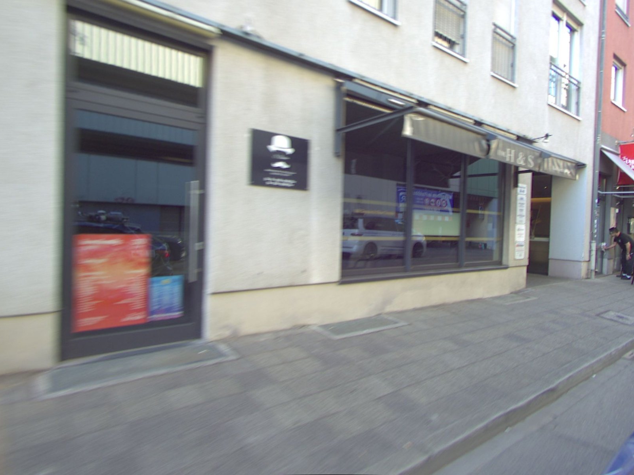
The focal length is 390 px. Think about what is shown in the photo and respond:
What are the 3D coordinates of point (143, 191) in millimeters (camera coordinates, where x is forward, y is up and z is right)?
(3841, 426, -1660)

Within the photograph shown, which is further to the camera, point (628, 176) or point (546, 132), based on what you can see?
point (628, 176)

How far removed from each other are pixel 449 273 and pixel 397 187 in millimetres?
4562

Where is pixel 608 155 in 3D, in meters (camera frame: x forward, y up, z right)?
(11.11, 2.29, 8.51)

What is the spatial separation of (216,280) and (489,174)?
23.2 feet

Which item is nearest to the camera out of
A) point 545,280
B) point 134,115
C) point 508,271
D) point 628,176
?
point 134,115

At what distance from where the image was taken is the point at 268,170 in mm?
4511

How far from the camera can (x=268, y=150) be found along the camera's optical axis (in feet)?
14.6

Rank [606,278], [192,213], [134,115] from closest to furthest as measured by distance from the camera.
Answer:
[134,115] → [192,213] → [606,278]

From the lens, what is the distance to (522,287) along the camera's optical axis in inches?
328

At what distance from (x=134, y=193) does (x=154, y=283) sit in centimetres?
85

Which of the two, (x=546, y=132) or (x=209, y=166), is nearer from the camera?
(x=209, y=166)

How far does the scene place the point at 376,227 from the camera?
9.37 m

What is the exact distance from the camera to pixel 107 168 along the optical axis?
14240mm

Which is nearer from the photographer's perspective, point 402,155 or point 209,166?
point 209,166

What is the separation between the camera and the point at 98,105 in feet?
11.9

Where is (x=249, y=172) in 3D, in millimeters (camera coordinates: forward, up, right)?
(4368, 688, -735)

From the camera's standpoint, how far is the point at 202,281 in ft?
13.8

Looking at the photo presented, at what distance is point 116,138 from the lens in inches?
391

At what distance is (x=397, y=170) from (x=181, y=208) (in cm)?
783

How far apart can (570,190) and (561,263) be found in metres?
1.99

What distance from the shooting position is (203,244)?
4178 mm

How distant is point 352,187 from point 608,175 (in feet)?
26.5
